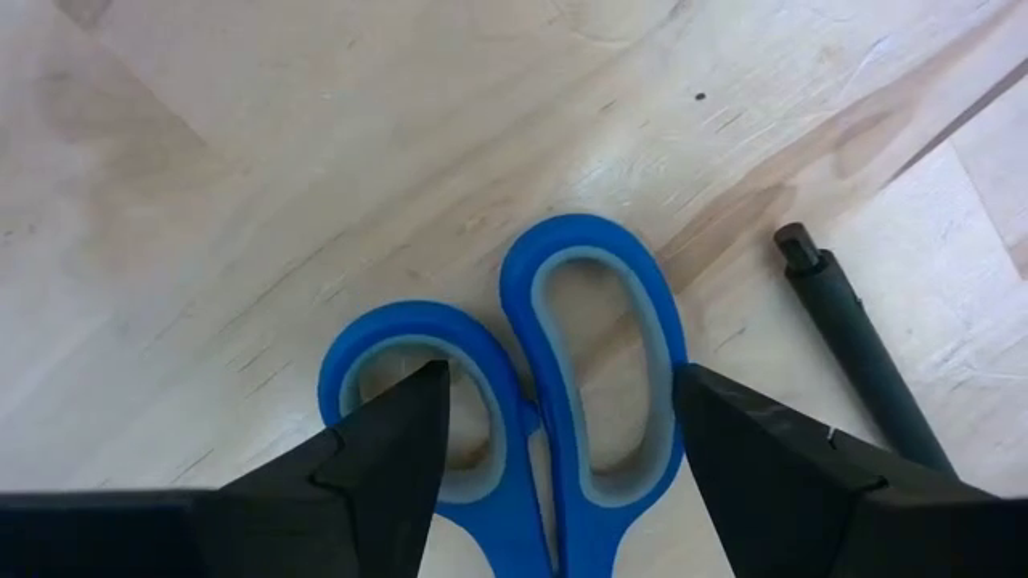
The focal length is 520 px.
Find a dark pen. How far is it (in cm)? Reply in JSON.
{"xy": [861, 354], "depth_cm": 11.6}
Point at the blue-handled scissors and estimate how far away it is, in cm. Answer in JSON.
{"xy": [546, 362], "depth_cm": 10.5}
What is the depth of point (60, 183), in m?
0.092
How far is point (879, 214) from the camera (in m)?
0.111
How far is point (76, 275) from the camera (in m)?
0.098
